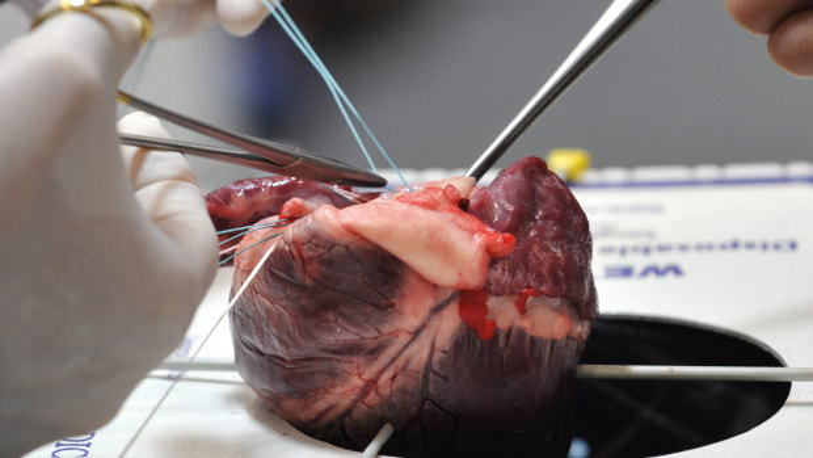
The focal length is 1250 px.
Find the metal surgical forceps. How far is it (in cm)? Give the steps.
Position in the image: (251, 151)
Opposite edges: (117, 99), (382, 185)
Apparent size = √((382 − 117)² + (185 − 99)²) = 279 px
True size ≈ 8.5 cm
Distance = focal length × true size ÷ apparent size = 1250 × 8.5 ÷ 279 = 38.1 cm
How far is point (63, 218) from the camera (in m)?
0.300
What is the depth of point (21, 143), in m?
0.288
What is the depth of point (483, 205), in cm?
39.7
